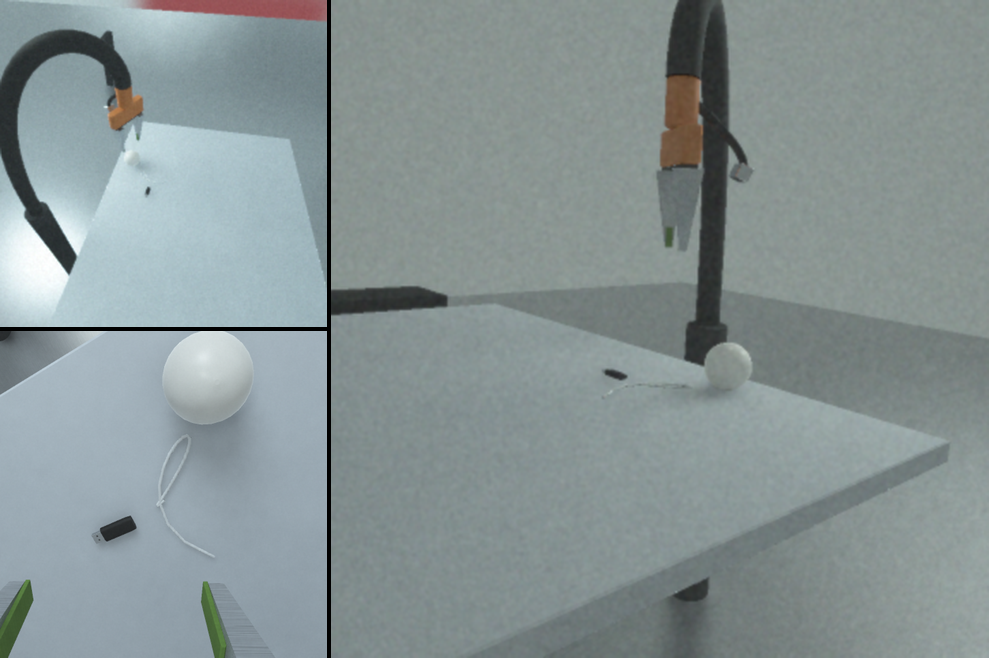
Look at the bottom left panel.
**My fingers need to get to the ball. Left or right, up or down, forward or back, by how much each in inches? Reply in plain English.**
The displacement from the fingertips to the ball in the end-effector frame is 2 in right, 3 in up and 5 in forward.

**How much space is there between your fingertips and the USB stick in inches? Reply in plain English.**
The USB stick sits 8 in from the gripper's fingertips.

